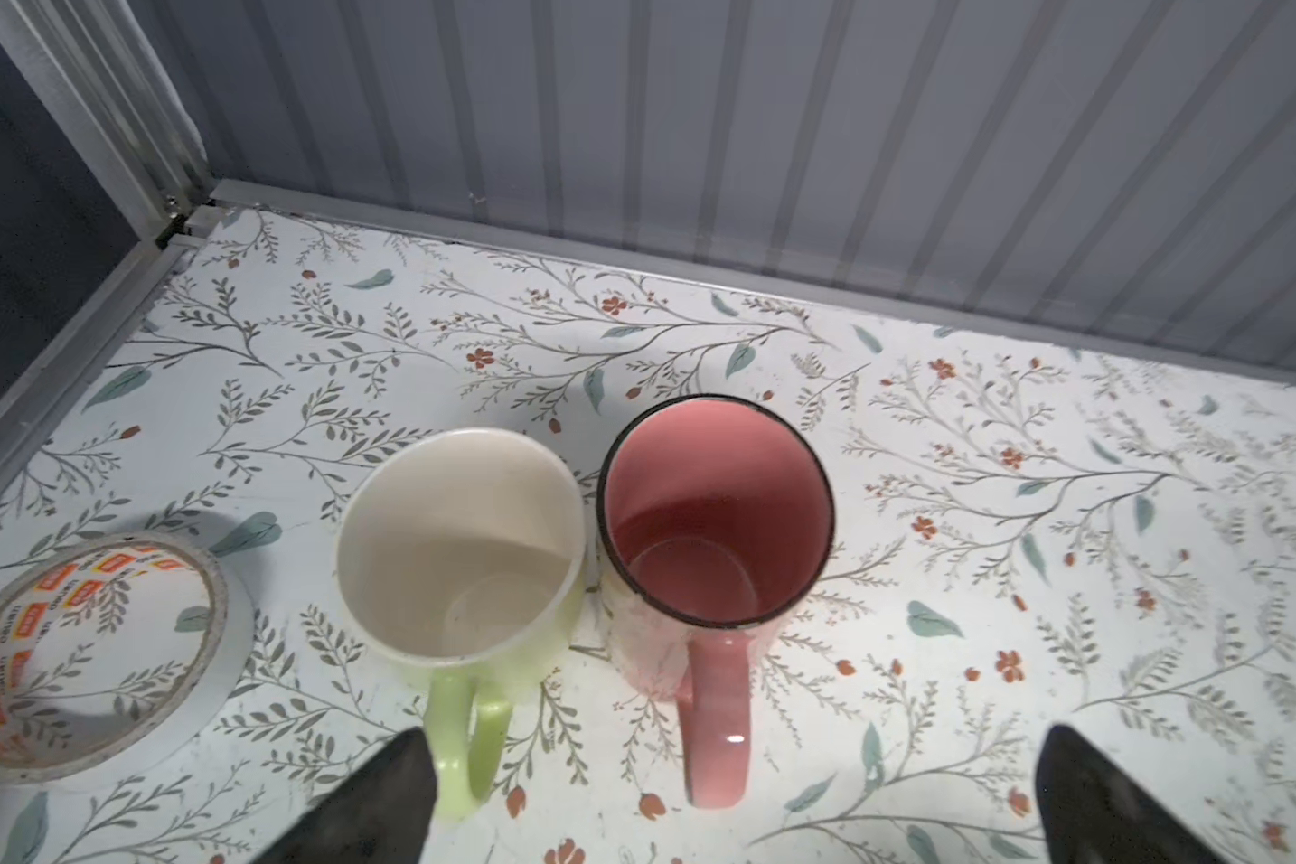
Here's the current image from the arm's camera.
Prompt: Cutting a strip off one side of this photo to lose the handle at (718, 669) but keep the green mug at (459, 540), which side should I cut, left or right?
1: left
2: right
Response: 2

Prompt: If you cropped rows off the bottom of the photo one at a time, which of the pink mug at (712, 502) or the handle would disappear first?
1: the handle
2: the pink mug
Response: 1

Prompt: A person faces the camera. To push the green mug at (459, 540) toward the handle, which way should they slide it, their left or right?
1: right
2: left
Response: 2

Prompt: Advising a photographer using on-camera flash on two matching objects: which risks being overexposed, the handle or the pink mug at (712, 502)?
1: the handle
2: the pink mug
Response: 1

